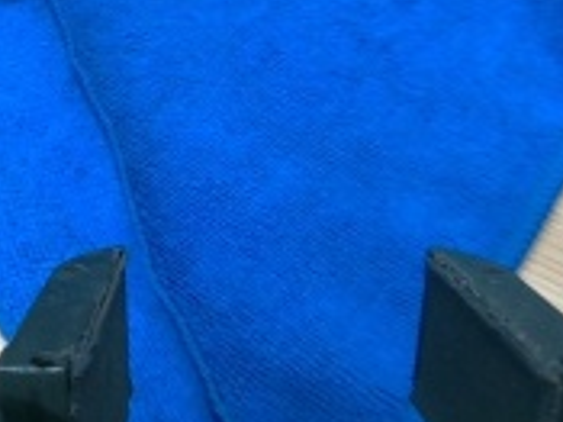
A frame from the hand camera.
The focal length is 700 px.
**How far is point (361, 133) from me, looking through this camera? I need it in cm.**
18.3

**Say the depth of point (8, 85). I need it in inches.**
7.6

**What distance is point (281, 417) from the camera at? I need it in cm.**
13.7

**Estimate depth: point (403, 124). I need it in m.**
0.185

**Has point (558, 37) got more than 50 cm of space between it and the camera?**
No

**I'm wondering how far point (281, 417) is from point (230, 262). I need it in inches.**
1.5

